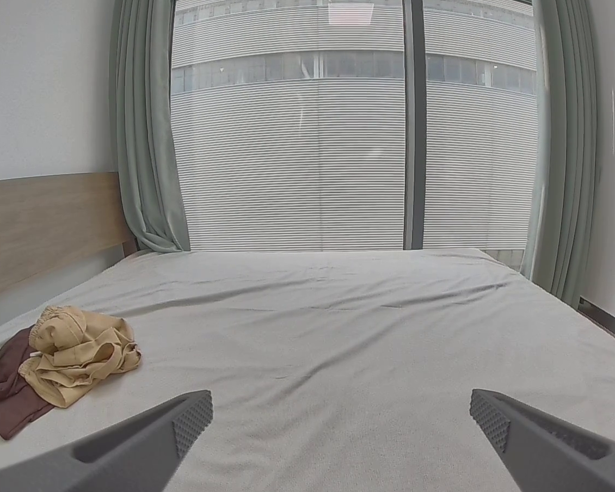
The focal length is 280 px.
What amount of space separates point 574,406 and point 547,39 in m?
1.78

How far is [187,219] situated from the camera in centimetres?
166.5

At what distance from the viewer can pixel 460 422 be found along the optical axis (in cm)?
36.5

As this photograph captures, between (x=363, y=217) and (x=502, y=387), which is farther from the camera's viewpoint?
(x=363, y=217)

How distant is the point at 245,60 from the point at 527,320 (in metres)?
1.79

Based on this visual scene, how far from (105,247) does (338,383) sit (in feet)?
4.61

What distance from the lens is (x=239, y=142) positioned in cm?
154.4

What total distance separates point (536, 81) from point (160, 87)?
2.07 meters

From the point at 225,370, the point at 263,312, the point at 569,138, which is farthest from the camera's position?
the point at 569,138

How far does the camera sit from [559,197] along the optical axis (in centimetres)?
116.9

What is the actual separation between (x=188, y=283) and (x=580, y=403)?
1.22m

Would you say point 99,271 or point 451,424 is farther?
point 99,271

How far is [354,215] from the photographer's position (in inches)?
61.99

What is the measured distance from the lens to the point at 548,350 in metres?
0.49

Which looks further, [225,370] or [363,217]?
[363,217]

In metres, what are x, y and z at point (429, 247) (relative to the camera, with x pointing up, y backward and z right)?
(-0.009, -1.447, 0.659)

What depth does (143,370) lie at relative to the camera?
56.0 cm

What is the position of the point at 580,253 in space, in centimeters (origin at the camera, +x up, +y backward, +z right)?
(-3.4, -117.6, 156.3)

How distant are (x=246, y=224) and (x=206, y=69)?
3.103ft

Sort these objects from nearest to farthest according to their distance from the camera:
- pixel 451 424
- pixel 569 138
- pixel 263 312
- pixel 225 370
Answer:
1. pixel 451 424
2. pixel 225 370
3. pixel 263 312
4. pixel 569 138

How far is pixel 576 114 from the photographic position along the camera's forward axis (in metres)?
1.04

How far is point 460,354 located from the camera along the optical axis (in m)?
0.55

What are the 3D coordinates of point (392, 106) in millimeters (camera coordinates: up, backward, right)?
(776, -1423, 456)
